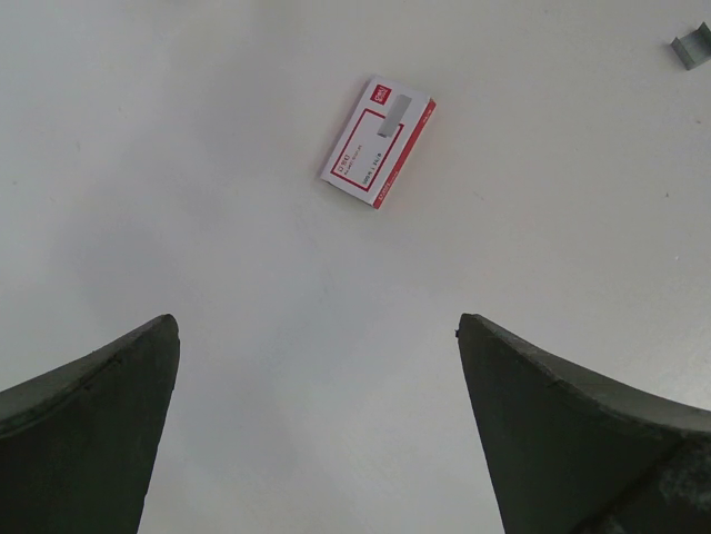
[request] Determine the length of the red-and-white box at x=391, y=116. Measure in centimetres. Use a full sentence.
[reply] The physical length of the red-and-white box at x=391, y=116 comes to roughly 6.9 centimeters.
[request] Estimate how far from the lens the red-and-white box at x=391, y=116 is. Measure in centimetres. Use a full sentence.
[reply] From where the picture was taken, the red-and-white box at x=391, y=116 is about 27.8 centimeters away.
